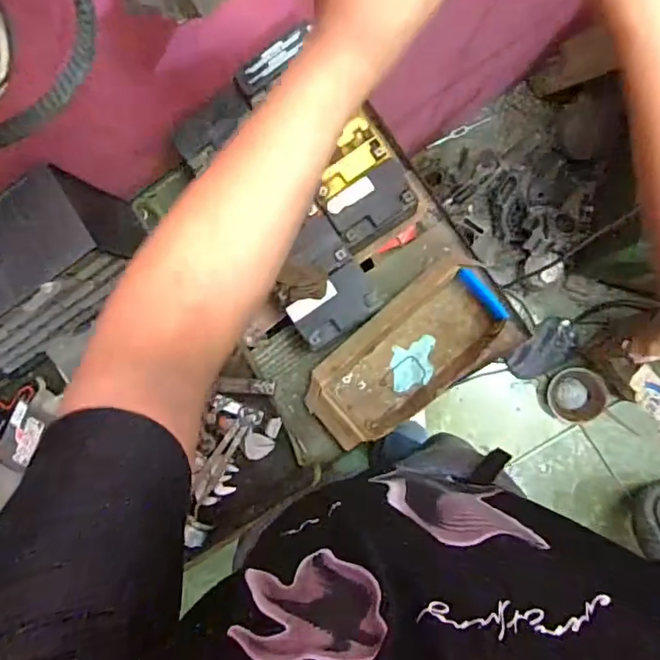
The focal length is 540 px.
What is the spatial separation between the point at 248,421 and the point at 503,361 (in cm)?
87.0

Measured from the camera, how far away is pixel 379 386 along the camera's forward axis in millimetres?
766

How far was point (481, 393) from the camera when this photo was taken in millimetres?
1462

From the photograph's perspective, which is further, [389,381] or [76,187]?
[389,381]

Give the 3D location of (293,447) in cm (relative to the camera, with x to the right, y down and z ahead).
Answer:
(-5.1, 16.7, 75.9)

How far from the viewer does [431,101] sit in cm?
119.5

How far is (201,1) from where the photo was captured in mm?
453

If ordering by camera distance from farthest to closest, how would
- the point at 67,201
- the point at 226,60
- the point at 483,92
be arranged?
the point at 483,92, the point at 226,60, the point at 67,201

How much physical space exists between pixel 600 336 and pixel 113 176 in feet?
3.93

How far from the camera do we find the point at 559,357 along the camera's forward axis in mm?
1406

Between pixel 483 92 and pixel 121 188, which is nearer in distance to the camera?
pixel 121 188

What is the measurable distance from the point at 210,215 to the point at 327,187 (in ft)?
1.33

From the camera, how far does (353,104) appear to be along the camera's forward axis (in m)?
0.31

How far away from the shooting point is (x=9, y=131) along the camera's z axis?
496 mm

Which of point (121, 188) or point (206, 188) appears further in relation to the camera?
point (121, 188)

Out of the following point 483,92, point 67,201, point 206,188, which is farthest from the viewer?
point 483,92

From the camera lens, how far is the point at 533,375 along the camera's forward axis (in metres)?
1.42

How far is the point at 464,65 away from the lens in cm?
112.8

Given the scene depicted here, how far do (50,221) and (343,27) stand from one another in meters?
0.46

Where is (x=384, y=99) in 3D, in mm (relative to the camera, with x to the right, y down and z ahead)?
(116, -494, 1154)

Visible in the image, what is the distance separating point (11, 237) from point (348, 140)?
42.1cm

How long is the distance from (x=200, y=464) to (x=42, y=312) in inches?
11.33

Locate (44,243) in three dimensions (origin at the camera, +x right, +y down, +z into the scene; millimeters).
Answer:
(-327, -99, 615)
